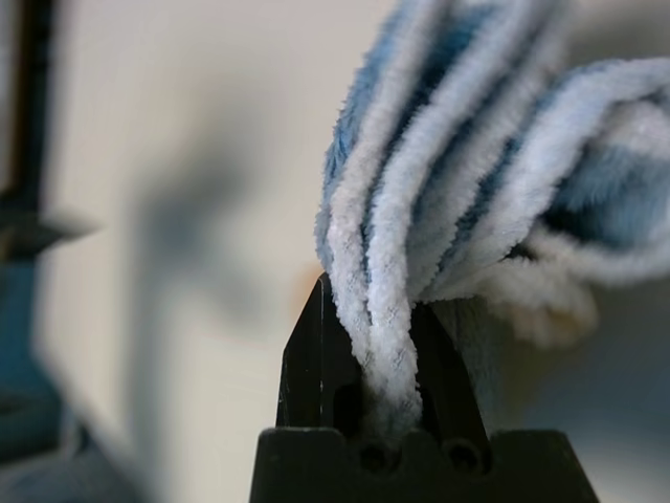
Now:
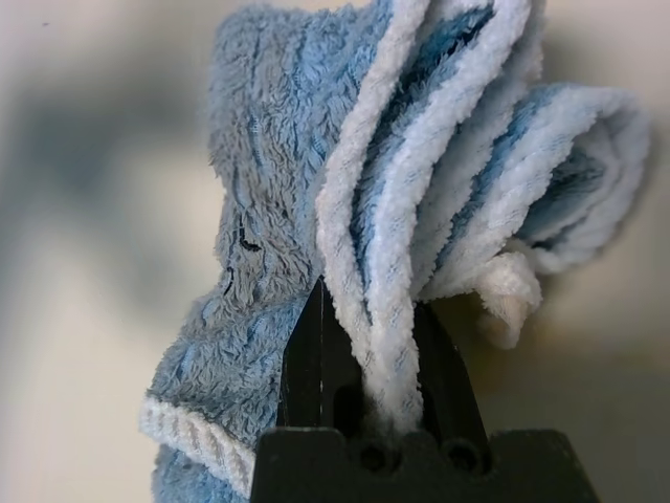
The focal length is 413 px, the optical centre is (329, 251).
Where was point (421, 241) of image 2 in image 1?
moved
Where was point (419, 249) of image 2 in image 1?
moved
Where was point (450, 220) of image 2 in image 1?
moved
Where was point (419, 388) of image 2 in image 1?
on the gripper
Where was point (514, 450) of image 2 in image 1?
on the gripper
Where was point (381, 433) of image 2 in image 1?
on the gripper
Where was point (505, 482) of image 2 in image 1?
on the gripper
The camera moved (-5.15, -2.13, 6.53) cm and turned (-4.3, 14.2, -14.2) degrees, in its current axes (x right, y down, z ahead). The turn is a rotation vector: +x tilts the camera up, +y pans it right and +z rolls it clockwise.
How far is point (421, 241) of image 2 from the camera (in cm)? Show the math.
In image 1: it moved, so can't triangulate
Depth ≈ 9.7 cm
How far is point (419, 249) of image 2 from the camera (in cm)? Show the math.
In image 1: it moved, so can't triangulate
Depth ≈ 9.8 cm
